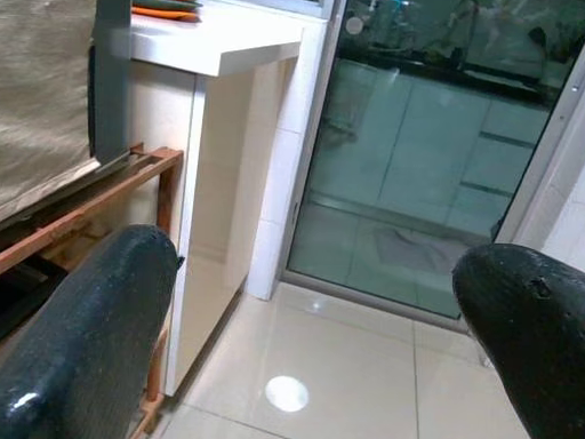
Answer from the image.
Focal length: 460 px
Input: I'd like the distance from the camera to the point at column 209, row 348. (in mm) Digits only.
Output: 1098
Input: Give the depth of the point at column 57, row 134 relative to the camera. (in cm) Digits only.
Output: 42.0
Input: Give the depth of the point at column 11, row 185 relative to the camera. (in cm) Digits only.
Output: 38.1
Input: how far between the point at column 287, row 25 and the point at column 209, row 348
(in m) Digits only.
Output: 0.756
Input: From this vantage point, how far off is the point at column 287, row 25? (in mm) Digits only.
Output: 1014
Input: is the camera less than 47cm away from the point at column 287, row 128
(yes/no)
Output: No
